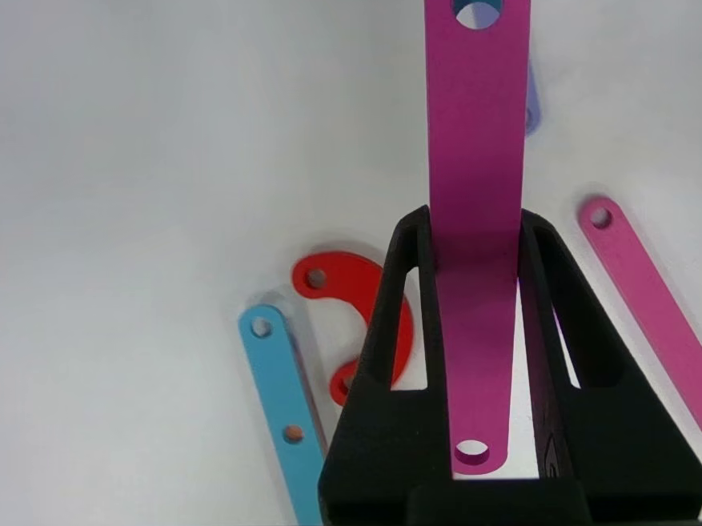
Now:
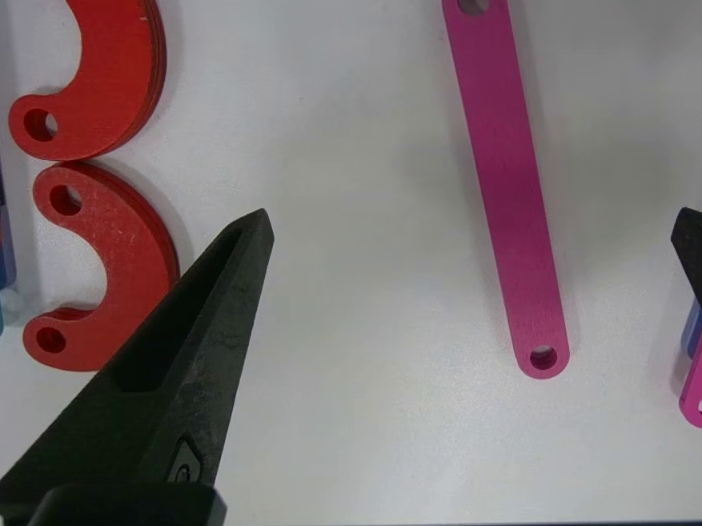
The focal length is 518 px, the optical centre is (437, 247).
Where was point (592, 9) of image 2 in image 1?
[675, 194]
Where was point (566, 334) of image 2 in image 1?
out of view
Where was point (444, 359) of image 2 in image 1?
hidden
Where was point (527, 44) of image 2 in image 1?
[640, 229]
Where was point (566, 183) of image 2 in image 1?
[697, 305]
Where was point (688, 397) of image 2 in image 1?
out of view
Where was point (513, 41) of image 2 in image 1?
[634, 234]
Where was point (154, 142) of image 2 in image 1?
[416, 371]
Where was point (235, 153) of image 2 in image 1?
hidden
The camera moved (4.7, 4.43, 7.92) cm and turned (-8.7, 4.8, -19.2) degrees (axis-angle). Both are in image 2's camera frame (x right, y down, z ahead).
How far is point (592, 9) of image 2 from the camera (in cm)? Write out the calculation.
Same point in image 1: (675, 194)
Lens distortion: small
Corrected for the turn = (675, 194) rotated by (8.7, -4.8, 19.2) degrees = (645, 191)
Parallax in y = 191 - 9 = 182 px
Pixels from centre = 191 - 247 = -56 px
Depth = (focal length · move down - pixels from centre · move ahead) / parallax = (518 · 4.43 - (-56) · 7.92) / 182 = (2294.74 - (-443.52)) / 182 = 2738.26 / 182 = 15.0 cm
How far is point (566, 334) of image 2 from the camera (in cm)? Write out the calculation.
Same point in image 1: out of view, so can't triangulate
Estimated depth ≈ 17.1 cm
